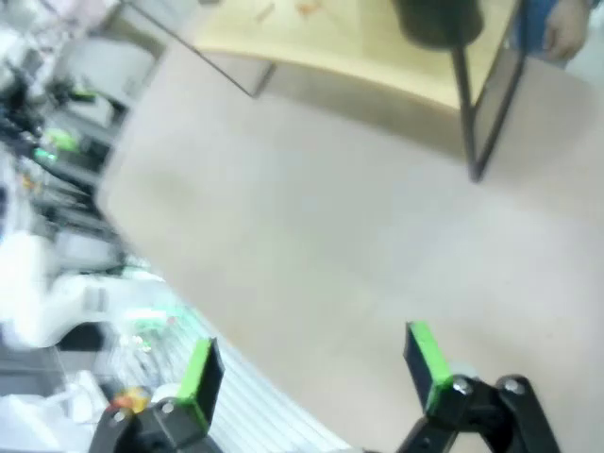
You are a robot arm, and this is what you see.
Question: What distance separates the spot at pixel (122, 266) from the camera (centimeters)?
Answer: 209.6 centimetres

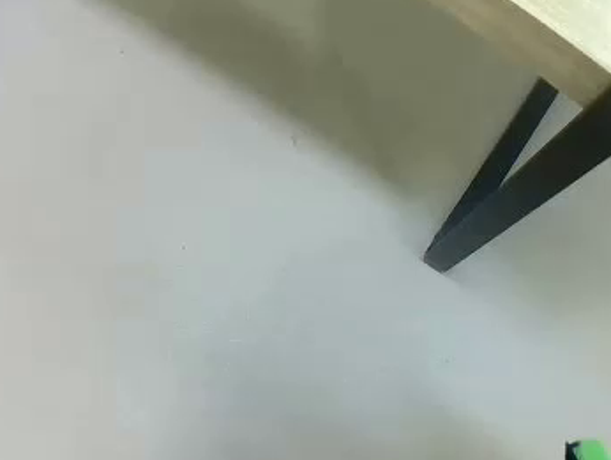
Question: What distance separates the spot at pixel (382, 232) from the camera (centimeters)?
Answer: 26.1 centimetres

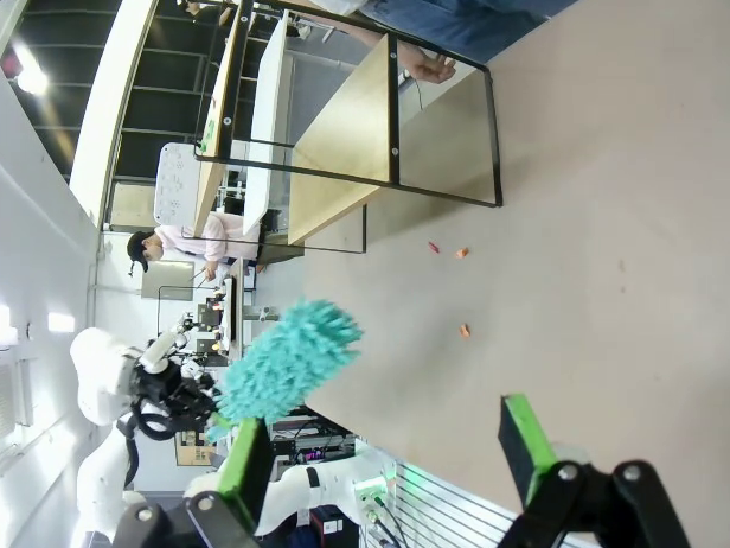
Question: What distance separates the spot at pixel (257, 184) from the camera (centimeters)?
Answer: 219.6 centimetres

